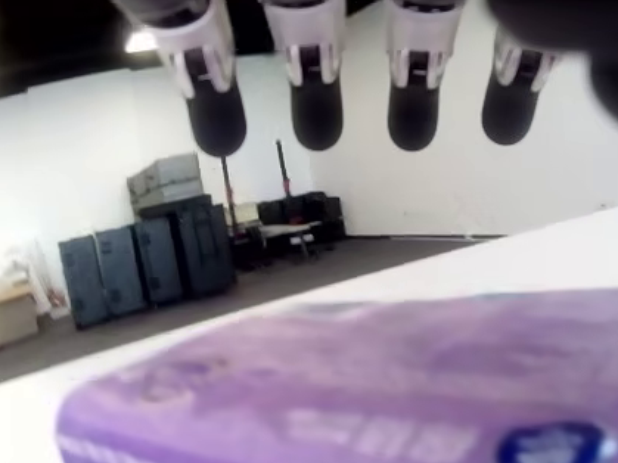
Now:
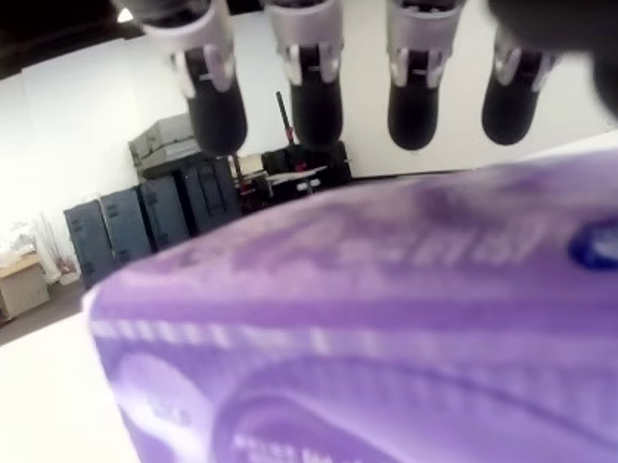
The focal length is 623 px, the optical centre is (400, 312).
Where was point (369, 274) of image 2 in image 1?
[318, 454]
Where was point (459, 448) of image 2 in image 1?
out of view
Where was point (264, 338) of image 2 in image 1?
out of view
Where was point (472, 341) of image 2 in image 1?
out of view
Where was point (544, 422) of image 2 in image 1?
out of view
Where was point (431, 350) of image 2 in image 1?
out of view
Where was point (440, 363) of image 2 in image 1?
out of view
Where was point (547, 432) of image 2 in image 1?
out of view
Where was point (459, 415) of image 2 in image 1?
out of view
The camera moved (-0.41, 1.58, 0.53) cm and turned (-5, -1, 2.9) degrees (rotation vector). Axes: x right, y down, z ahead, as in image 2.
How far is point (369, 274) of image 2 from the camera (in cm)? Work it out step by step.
Same point in image 1: (318, 454)
Lens distortion: small
With the camera's turn undone = (318, 454) rotated by (5, 1, -2.9) degrees = (336, 401)
Shift in y = 401 - 274 = 127 px
Pixels from centre = 401 - 312 = 89 px
Depth = (focal length × move down - pixels from centre × move ahead) / shift = (623 × 1.58 - 89 × 0.53) / 127 = (984.34 - 47.17) / 127 = 937.17 / 127 = 7.4 cm
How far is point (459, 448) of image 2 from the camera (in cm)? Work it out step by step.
Same point in image 1: out of view, so can't triangulate
Depth ≈ 6.8 cm
